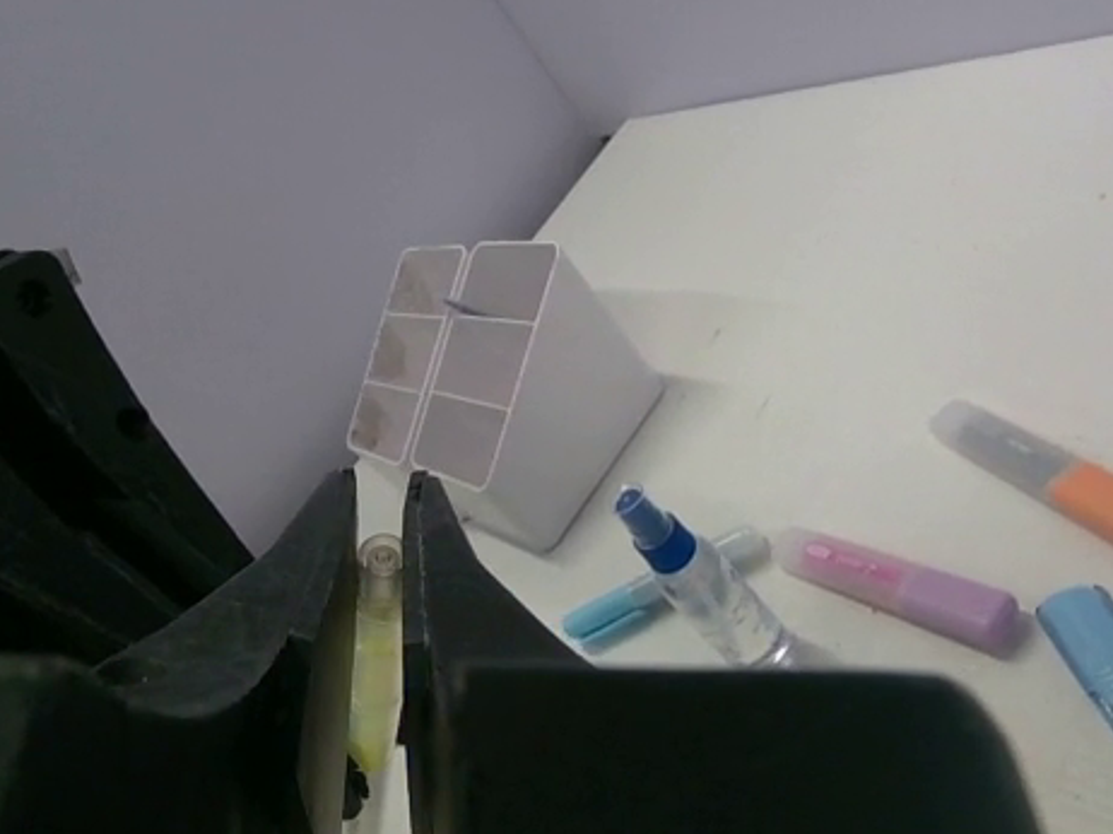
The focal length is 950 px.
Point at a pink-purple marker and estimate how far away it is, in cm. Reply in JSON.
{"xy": [960, 608], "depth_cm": 38.8}
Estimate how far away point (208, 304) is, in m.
0.817
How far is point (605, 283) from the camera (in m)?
0.766
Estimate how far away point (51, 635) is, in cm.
16.9
